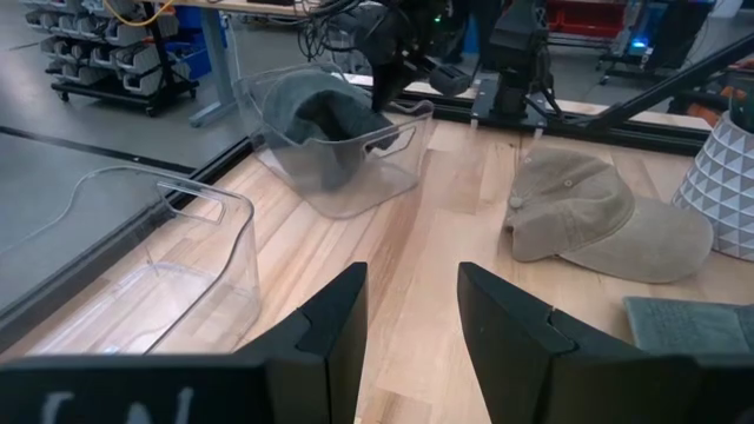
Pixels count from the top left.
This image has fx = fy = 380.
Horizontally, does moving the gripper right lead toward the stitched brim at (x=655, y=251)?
Yes
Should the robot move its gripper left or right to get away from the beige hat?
Left
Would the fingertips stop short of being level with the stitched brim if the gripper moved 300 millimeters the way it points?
No
